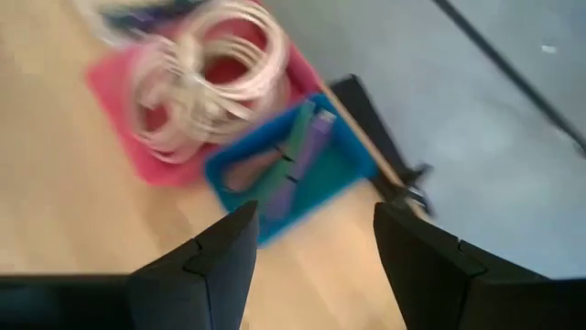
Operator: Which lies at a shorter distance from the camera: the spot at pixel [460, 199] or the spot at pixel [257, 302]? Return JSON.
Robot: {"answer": "spot at pixel [257, 302]"}
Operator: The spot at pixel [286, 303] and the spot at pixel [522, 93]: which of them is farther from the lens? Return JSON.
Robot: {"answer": "spot at pixel [522, 93]"}
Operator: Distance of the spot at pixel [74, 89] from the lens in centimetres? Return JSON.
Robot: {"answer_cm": 44.1}
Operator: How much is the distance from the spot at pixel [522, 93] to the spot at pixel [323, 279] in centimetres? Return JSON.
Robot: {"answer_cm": 158.6}
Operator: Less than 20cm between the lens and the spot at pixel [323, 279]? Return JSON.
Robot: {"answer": false}
